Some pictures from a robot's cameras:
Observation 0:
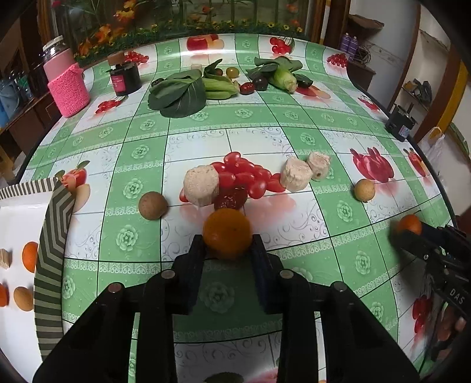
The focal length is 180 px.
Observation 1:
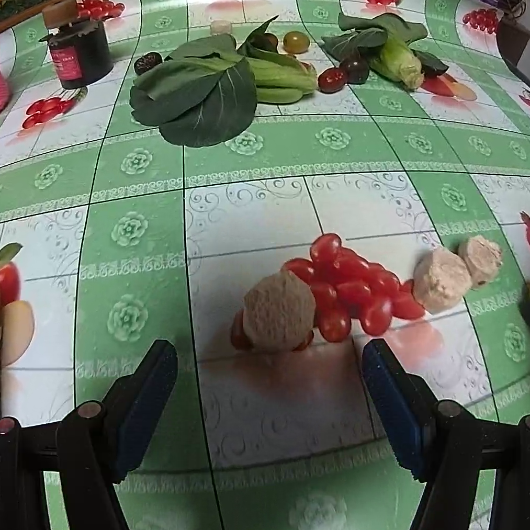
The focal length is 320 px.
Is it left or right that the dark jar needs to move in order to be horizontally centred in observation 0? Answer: right
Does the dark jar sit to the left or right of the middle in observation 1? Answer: left
